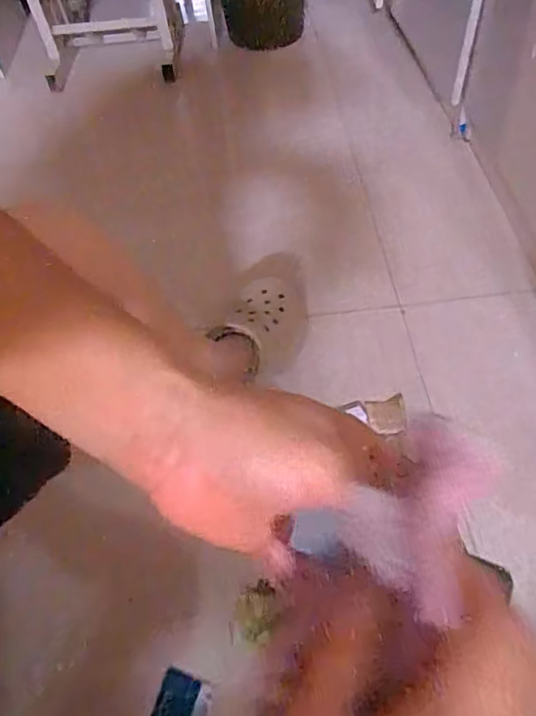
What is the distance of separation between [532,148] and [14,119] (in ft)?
3.689

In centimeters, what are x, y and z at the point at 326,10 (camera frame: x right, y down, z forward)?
(16.7, -95.7, 136.3)

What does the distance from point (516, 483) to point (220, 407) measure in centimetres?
66.1

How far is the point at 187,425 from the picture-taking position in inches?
9.24

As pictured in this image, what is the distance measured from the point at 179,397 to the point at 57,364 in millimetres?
58

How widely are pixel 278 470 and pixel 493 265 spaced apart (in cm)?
72.9

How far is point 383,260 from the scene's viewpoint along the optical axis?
865 millimetres

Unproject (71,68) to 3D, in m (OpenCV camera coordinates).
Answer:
(-0.470, -0.684, 1.214)

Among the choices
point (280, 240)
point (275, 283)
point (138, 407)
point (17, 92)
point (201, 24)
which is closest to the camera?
point (138, 407)

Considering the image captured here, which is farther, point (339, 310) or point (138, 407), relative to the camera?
point (339, 310)

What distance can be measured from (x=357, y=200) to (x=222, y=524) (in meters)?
0.771

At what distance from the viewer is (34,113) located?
4.059 feet

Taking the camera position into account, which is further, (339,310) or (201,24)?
(201,24)

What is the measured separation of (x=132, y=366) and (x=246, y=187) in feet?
2.786

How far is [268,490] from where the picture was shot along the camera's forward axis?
237mm

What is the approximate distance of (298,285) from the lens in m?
0.771

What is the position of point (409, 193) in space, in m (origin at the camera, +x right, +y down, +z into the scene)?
(0.250, -0.289, 0.945)

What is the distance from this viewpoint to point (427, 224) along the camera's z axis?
35.26 inches

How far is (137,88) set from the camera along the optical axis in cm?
120.5

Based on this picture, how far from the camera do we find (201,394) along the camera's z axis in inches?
9.36

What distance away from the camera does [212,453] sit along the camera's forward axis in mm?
235

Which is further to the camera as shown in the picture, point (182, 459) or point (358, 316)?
point (358, 316)

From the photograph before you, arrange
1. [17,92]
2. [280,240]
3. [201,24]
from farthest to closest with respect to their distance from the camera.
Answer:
[201,24], [17,92], [280,240]
